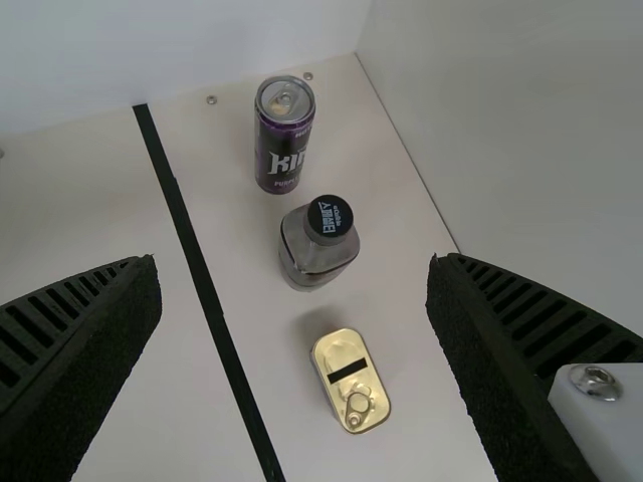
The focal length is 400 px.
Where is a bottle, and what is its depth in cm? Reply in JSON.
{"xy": [317, 240], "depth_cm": 32.2}
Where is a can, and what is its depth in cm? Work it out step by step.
Location: (284, 100)
Edges: (255, 134), (309, 134)
Size in pixels = 309 - 255 = 54 px
Real size ~ 5.3 cm
Depth = focal length * real size / size in pixels = 400 * 5.3 / 54 = 39.3 cm
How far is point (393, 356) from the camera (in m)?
0.457
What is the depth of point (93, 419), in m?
0.079
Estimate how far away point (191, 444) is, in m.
0.396
